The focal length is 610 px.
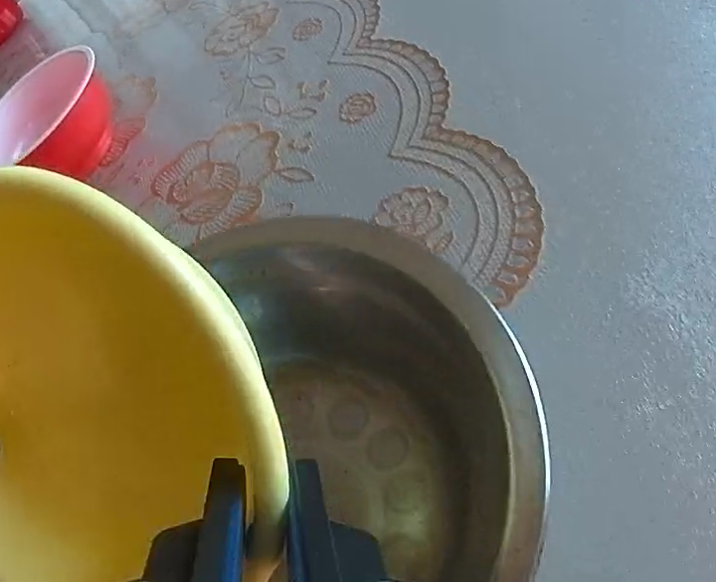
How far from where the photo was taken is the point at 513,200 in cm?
24.0

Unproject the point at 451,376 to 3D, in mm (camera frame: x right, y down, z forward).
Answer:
(28, 25, 176)

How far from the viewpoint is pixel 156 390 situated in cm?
12.6

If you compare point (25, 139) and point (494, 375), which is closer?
point (494, 375)

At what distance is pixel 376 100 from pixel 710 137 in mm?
162

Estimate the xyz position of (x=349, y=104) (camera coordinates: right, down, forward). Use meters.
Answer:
(-0.003, -0.095, 0.304)

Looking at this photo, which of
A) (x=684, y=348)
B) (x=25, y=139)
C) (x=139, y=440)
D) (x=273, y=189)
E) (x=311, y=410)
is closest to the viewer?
(x=139, y=440)

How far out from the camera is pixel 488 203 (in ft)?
0.80

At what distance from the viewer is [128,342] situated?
4.89 inches

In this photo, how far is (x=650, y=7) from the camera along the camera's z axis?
0.877ft

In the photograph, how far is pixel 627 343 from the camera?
7.65 inches

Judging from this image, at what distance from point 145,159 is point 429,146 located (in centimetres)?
17.9

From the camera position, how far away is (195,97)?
0.36 m

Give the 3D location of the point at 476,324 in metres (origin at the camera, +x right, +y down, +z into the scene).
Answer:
(0.032, 0.009, 0.160)

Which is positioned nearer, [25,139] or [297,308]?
[297,308]

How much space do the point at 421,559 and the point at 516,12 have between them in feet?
0.88

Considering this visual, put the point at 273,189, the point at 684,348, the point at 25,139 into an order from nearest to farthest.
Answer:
the point at 684,348
the point at 273,189
the point at 25,139

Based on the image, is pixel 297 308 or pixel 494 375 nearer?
pixel 494 375

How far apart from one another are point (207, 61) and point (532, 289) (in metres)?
0.28

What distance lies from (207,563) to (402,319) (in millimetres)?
117

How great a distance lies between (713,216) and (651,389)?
0.07 m

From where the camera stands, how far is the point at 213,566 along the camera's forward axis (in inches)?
3.18

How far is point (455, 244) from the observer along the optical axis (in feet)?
0.78
